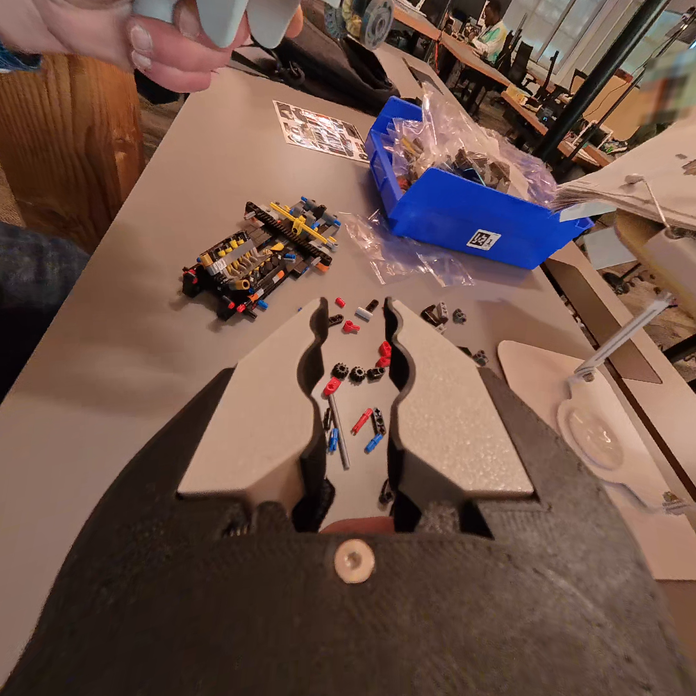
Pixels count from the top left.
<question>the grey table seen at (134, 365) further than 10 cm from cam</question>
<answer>yes</answer>
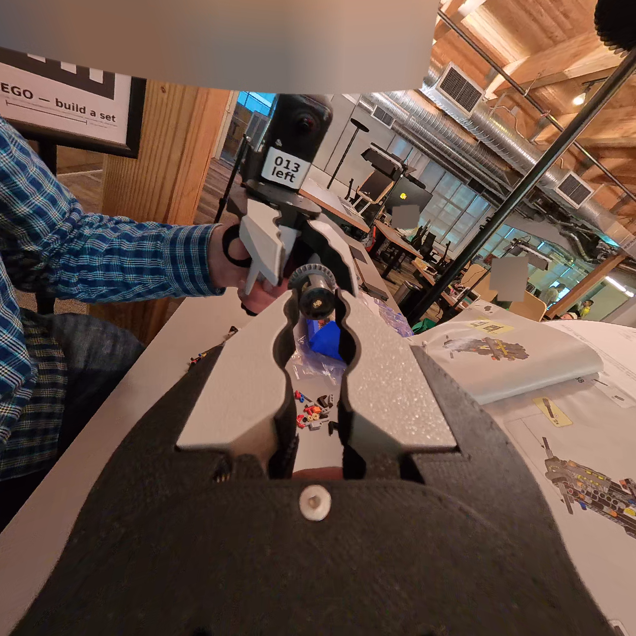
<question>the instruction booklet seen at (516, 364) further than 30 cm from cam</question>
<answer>yes</answer>
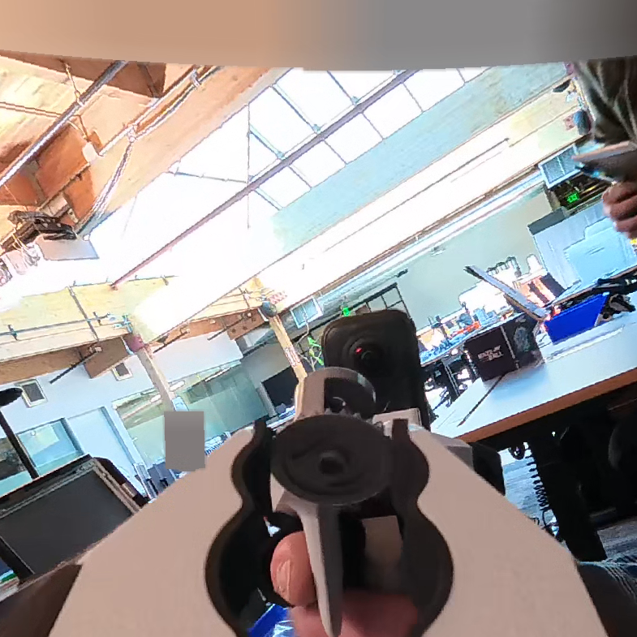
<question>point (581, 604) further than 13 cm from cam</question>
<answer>no</answer>
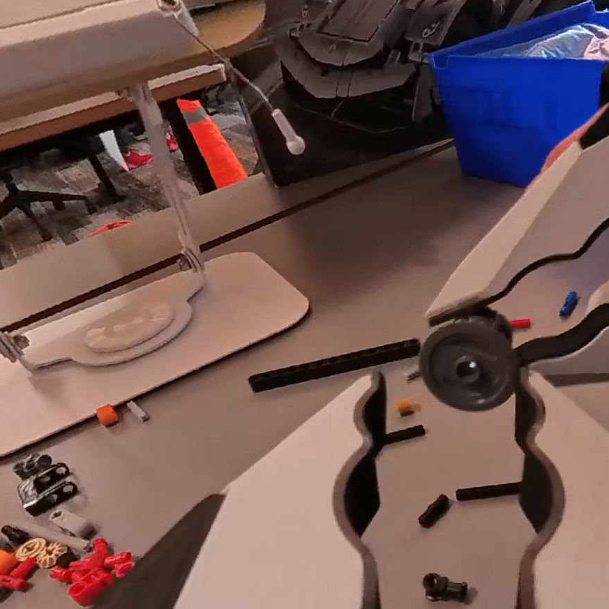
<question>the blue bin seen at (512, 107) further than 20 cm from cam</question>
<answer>yes</answer>
